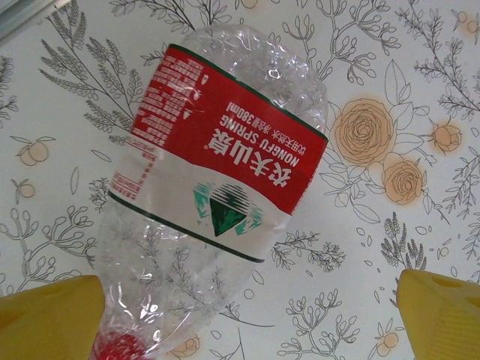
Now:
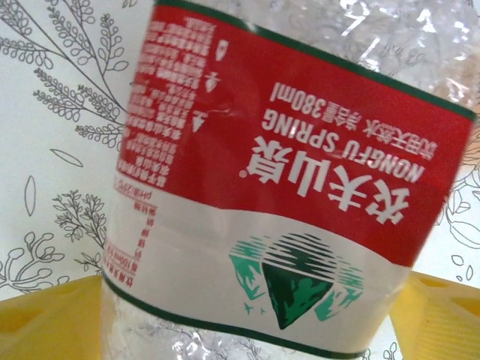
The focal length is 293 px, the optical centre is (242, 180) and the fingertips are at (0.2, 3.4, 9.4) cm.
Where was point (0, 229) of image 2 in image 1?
[51, 203]
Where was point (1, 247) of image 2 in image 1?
[50, 215]
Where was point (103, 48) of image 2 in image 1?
[130, 89]
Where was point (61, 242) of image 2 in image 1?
[92, 213]
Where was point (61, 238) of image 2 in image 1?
[92, 210]
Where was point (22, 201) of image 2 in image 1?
[69, 184]
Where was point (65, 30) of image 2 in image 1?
[108, 77]
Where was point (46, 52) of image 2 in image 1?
[95, 90]
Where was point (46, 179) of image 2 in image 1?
[86, 169]
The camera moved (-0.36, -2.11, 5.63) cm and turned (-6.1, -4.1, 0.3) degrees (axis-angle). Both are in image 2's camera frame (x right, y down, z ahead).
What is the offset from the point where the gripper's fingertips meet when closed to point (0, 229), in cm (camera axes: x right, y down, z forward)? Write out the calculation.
Same point in image 1: (51, 203)
Lens distortion: small
Corrected for the turn = (51, 203) rotated by (6.1, 4.1, -0.3) degrees = (80, 172)
Shift in x = 80 - 0 = 80 px
Pixels from centre = 80 - 242 = -162 px
Depth = (focal length * move right - pixels from centre * move ahead) / shift = (293 * (-0.36) - (-162) * 5.63) / 80 = (-105.48 - (-912.06)) / 80 = 806.58 / 80 = 10.1 cm
Right of the camera ~ -8.5 cm
Down from the camera ~ 1.7 cm
Offset = (right, down, depth) - fingertips = (-8.5, 1.7, 10.1) - (0.2, 3.4, 9.4) = (-8.7, -1.7, 0.7) cm
Between the fingers? no
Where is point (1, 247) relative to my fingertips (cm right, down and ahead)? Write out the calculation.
Same point in image 1: (50, 215)
Lens distortion: small
Corrected for the turn = (50, 215) rotated by (6.1, 4.1, -0.3) degrees = (80, 184)
Shift in x = 80 - 1 = 79 px
Pixels from centre = 80 - 242 = -162 px
Depth = (focal length * move right - pixels from centre * move ahead) / shift = (293 * (-0.36) - (-162) * 5.63) / 79 = (-105.48 - (-912.06)) / 79 = 806.58 / 79 = 10.2 cm
Right of the camera = (x - centre x) * depth / focal length = (1 - 242) * 10.2 / 293 = -8.4 cm
Down from the camera = (y - centre y) * depth / focal length = (247 - 180) * 10.2 / 293 = 2.3 cm
Offset = (right, down, depth) - fingertips = (-8.4, 2.3, 10.2) - (0.2, 3.4, 9.4) = (-8.6, -1.1, 0.8) cm
Between the fingers? no
